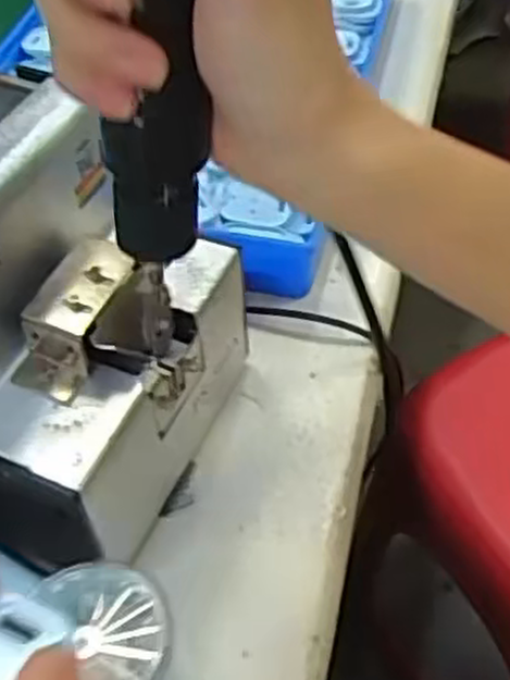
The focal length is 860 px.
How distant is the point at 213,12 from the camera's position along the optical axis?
20.6 centimetres

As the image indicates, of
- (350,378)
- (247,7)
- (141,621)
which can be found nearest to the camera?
(247,7)

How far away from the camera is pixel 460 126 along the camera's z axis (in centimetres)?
150.9

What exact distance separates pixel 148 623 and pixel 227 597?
6.5 centimetres

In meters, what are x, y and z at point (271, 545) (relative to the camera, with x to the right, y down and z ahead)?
(0.007, 0.083, 0.360)

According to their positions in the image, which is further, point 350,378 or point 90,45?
point 350,378

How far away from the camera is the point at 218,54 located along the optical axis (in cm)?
21.4

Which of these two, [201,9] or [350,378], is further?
[350,378]

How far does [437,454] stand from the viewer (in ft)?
2.38

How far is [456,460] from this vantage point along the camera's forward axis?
2.379ft

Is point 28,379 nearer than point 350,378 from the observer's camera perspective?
Yes

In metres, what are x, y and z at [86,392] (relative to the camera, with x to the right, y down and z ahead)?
(-0.061, 0.019, 0.316)

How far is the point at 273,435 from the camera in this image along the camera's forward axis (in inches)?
15.52

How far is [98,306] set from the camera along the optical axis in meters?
0.31

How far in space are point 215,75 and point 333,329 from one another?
8.56 inches

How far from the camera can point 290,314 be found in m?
0.42

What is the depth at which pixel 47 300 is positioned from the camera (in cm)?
31.1

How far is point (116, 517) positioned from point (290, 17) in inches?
8.77

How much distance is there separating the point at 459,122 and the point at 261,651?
1.32 m

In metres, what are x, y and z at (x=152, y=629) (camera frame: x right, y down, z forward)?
(-0.032, 0.091, 0.283)

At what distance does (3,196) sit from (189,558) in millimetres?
161

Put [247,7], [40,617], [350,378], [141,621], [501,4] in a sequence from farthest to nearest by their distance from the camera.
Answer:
1. [501,4]
2. [350,378]
3. [141,621]
4. [247,7]
5. [40,617]

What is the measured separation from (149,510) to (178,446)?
3.5 centimetres
